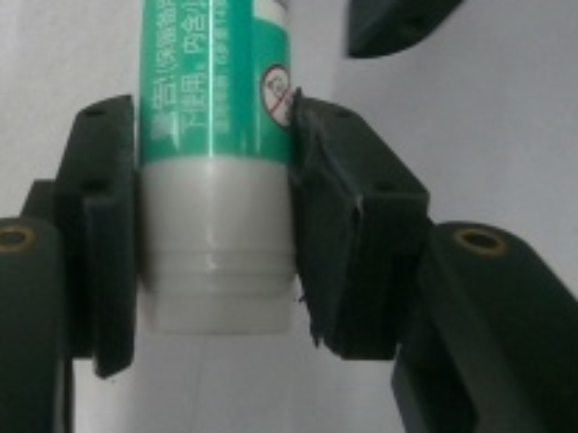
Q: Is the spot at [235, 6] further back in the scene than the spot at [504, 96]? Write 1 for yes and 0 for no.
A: 0
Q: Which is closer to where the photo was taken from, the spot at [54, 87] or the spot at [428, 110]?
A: The spot at [54, 87].
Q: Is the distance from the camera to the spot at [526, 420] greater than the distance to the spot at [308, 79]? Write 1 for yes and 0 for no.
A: 0
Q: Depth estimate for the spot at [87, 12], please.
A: 0.145 m.
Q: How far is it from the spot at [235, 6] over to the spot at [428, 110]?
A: 0.096 m.
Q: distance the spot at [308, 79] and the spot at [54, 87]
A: 0.065 m.
